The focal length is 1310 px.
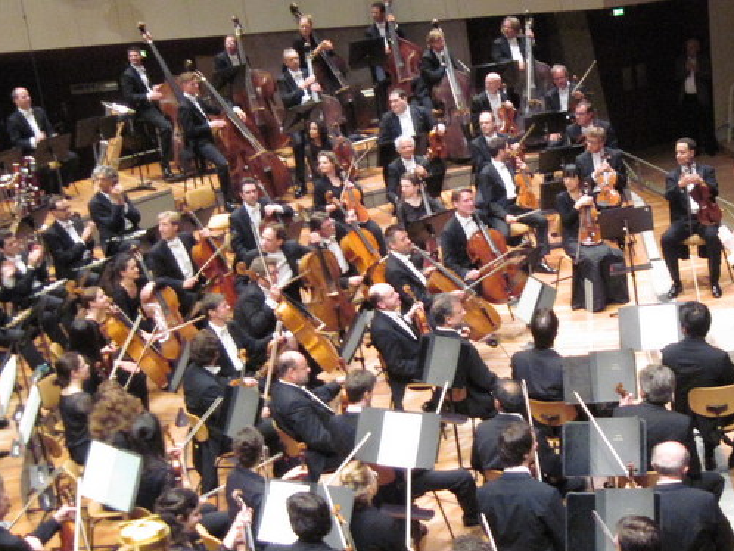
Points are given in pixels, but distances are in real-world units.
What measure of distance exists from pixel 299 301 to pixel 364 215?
1.58 m

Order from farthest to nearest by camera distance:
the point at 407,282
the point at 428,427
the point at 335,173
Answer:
the point at 335,173, the point at 407,282, the point at 428,427

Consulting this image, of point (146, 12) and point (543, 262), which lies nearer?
point (543, 262)

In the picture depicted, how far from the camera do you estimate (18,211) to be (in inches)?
445

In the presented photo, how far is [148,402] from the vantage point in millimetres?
8750

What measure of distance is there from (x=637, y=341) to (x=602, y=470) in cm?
134

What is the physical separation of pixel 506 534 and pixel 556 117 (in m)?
6.13

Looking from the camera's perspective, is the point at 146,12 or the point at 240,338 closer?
the point at 240,338

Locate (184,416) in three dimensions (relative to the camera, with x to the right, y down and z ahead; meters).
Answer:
(-1.12, 0.86, 8.06)

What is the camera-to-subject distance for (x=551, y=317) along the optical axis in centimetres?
715

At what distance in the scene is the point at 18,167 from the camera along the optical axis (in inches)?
456

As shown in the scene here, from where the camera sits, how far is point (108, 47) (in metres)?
15.8

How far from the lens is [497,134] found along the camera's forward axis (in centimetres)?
1141

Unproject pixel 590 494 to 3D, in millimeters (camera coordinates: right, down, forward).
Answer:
(926, 907, 5415)

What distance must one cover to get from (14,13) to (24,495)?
27.0 ft

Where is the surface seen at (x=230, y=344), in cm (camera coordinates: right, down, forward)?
(-84, 42, 810)

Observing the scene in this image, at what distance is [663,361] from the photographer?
694cm

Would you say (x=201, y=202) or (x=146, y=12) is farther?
(x=146, y=12)

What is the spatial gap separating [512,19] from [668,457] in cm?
803

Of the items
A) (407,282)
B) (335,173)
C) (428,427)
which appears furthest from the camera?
(335,173)

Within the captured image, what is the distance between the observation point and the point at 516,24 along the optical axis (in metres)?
12.9

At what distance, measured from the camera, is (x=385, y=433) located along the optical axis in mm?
5903

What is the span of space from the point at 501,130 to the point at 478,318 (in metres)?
3.02
